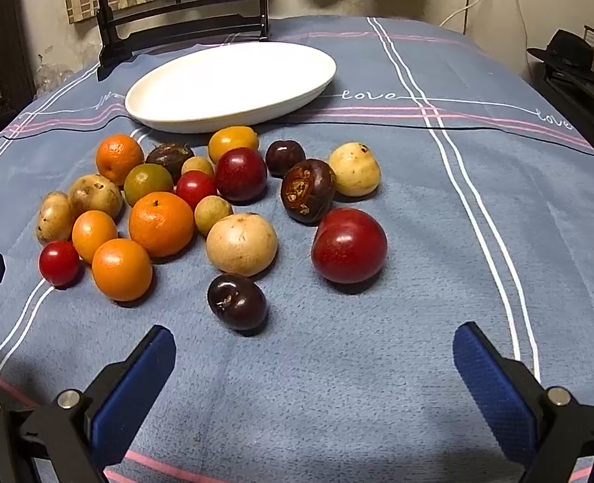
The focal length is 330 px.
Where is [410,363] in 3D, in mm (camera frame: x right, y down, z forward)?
(55, 61, 150)

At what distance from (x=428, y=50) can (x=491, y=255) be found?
0.441 m

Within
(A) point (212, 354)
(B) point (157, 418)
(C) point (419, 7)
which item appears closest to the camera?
(B) point (157, 418)

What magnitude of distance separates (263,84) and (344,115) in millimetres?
131

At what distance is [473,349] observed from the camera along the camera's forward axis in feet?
0.288

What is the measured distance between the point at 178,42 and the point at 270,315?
628 mm

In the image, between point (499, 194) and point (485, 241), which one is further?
point (499, 194)

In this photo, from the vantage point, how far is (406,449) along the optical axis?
0.120 meters

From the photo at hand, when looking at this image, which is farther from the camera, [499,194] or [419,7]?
[419,7]

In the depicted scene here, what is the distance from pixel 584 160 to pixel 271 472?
40.4 cm

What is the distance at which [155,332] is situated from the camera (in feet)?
0.321

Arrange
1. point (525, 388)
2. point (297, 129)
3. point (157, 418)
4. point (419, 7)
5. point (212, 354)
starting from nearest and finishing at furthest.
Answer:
point (525, 388) < point (157, 418) < point (212, 354) < point (297, 129) < point (419, 7)

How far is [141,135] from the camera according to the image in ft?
1.025

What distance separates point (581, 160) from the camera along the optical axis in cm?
25.7

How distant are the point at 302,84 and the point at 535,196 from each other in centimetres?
28.7

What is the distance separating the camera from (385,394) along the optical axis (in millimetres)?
141

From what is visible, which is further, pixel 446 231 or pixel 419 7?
pixel 419 7

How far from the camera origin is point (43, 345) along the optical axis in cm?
15.7

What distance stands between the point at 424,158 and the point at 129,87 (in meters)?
0.441

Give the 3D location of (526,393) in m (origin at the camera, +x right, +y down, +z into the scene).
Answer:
(0.055, 0.038, 0.061)

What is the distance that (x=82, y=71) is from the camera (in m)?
0.552

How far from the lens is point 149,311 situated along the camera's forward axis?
17.9 cm

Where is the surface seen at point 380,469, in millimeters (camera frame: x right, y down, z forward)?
(34, 98, 115)
